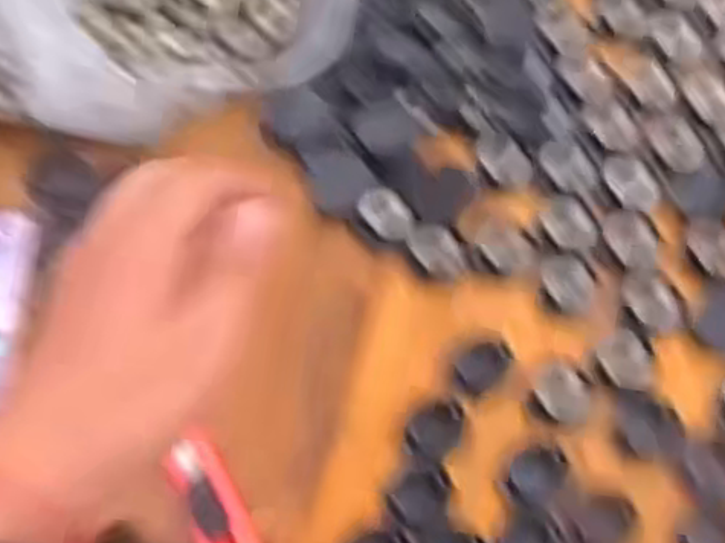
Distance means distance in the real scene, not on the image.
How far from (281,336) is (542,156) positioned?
166 millimetres

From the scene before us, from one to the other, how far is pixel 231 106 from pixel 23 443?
0.329m

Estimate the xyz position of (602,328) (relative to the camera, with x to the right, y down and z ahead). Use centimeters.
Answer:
(11.6, 2.8, 50.7)

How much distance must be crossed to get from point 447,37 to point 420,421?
226 millimetres

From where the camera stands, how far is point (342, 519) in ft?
1.587

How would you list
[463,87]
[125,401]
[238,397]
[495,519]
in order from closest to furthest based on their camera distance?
[125,401], [495,519], [238,397], [463,87]

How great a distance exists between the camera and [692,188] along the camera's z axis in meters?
0.540

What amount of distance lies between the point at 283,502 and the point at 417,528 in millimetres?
64

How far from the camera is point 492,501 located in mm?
476

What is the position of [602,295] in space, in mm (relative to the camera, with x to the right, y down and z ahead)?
(118, 11, 515)

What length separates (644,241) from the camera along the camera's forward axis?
52.4 centimetres

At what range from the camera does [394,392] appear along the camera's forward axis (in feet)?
1.683

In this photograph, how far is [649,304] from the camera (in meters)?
0.510

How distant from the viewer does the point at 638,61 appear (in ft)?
1.914

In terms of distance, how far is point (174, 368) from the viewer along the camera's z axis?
332mm

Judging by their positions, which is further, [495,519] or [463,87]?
[463,87]

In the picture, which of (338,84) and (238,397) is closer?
(238,397)

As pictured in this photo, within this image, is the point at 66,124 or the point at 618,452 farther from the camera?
the point at 66,124

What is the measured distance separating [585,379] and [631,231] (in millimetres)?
85

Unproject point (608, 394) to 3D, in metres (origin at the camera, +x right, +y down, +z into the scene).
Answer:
(0.116, 0.058, 0.491)

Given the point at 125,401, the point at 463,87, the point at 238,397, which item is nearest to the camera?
the point at 125,401

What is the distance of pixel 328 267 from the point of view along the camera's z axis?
558mm

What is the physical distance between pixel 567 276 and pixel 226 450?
18.6 cm
